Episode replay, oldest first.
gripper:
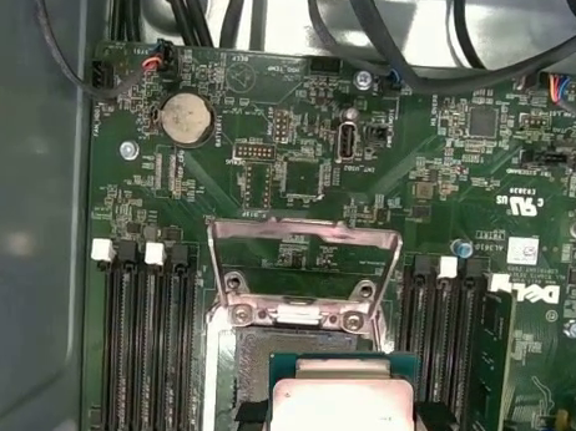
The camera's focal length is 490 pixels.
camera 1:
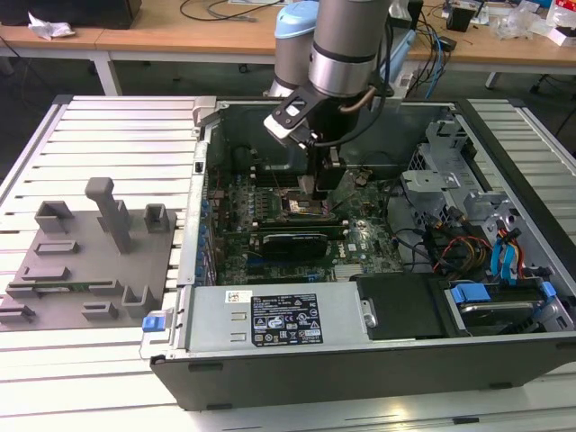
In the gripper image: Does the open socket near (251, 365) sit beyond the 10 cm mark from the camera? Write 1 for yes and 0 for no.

1

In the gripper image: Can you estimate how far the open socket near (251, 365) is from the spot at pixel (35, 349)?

8.3 cm

